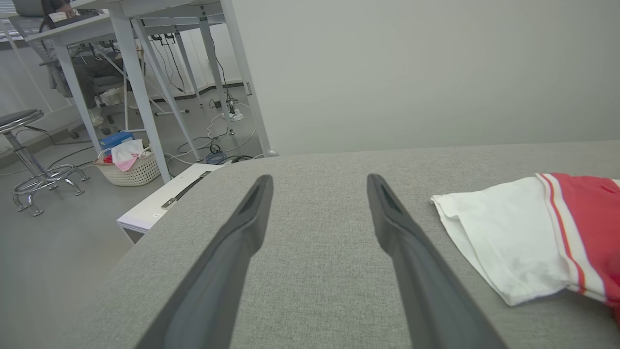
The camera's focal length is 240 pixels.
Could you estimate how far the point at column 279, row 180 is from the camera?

Around 14.8 in

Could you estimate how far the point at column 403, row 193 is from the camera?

Around 11.6 in

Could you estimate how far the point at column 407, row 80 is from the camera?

Around 22.0 in

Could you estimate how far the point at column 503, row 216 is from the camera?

Around 9.3 in

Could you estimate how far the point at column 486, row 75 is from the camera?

Around 20.5 in

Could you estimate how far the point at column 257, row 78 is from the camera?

Around 24.8 in

